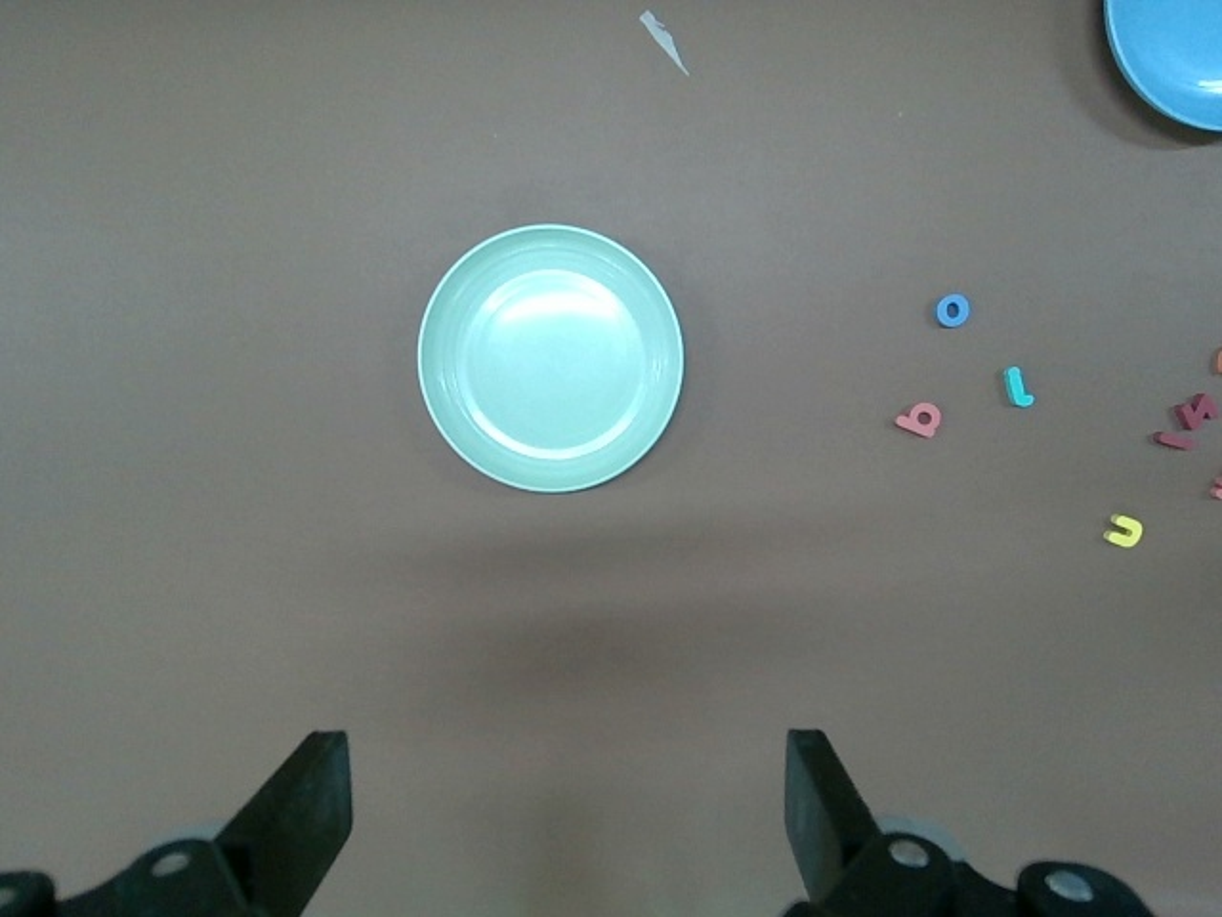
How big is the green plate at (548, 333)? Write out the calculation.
True size ≈ 19.8 cm
Edge pixels: (550, 226), (550, 491)
Apparent size = 491 - 226 = 265 px
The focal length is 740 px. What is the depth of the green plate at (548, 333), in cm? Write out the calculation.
Depth = focal length · true size / apparent size = 740 · 19.8 / 265 = 55.3 cm
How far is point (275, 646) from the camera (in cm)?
60.7
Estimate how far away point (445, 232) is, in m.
0.56
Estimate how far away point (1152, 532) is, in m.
0.59
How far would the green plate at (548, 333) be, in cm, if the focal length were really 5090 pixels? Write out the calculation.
Depth = focal length · true size / apparent size = 5090 · 19.8 / 265 = 380.3 cm
